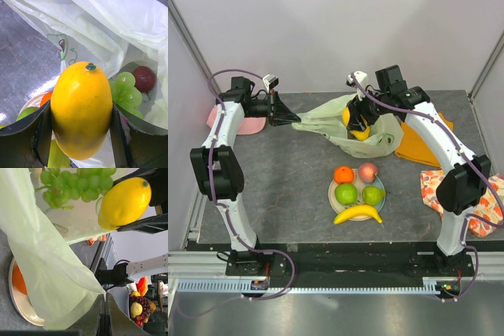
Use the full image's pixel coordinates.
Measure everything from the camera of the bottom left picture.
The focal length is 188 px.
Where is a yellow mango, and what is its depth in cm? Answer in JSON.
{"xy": [124, 202], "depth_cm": 23.7}
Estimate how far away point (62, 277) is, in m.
0.169
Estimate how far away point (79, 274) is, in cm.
16.4
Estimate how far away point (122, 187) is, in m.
0.237
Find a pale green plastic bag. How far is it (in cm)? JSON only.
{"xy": [32, 244], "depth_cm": 16.6}
